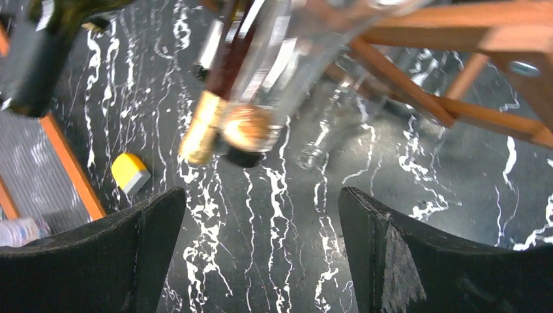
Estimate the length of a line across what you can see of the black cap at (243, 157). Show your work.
Actual size ≈ 1.8 cm
Edges: (225, 154), (258, 161)
Apparent size = sqrt((258 - 225)^2 + (161 - 154)^2) = 34 px
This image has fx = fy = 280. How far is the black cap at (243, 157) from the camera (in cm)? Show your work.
Depth = focal length * actual size / apparent size = 280 * 1.8 / 34 = 14.8 cm
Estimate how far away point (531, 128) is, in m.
0.162
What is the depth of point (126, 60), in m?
0.434
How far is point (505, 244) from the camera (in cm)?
28.4
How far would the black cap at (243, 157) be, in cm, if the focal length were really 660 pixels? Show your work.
Depth = focal length * actual size / apparent size = 660 * 1.8 / 34 = 34.9 cm
